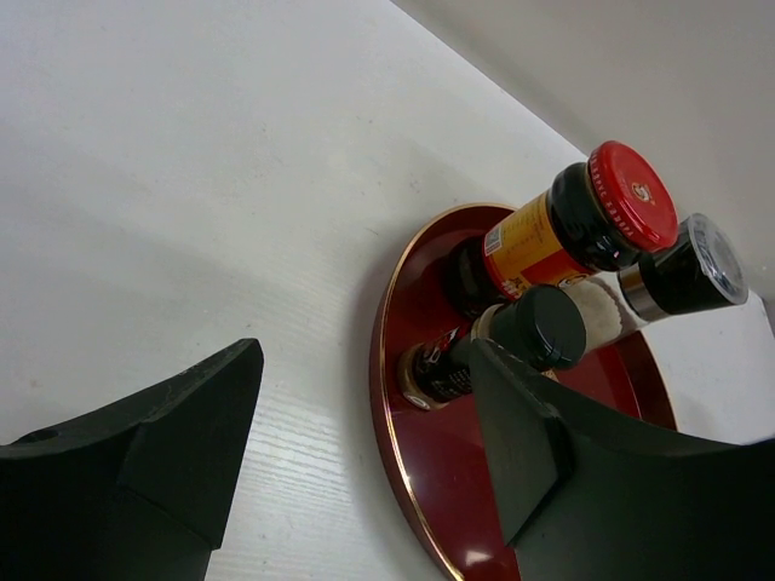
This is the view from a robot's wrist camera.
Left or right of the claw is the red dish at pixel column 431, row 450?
Right.
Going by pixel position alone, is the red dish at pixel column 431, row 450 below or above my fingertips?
Below.
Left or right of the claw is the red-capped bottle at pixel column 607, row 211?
Right.
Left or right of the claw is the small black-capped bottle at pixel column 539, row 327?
Right.
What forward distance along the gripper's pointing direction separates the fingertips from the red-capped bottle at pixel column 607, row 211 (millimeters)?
101 millimeters.
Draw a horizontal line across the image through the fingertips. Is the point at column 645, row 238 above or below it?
Above.
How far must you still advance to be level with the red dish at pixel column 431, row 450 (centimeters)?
2.5 centimeters.
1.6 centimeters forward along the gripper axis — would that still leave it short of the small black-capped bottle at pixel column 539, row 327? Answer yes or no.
Yes.
